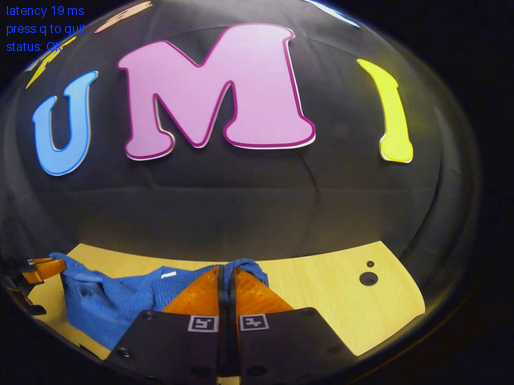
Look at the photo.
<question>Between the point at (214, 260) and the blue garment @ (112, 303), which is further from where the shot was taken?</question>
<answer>The point at (214, 260)</answer>
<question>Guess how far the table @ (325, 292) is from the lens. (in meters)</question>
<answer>0.292 metres</answer>
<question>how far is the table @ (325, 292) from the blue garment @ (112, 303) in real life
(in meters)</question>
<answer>0.466 metres</answer>
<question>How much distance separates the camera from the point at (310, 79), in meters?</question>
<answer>0.226 metres</answer>
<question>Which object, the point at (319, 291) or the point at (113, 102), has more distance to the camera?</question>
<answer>The point at (319, 291)</answer>
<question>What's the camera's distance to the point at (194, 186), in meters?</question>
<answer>0.300 metres</answer>
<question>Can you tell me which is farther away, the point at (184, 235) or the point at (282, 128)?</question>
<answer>The point at (184, 235)</answer>
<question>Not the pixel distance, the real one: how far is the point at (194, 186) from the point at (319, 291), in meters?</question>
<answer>0.369 metres</answer>
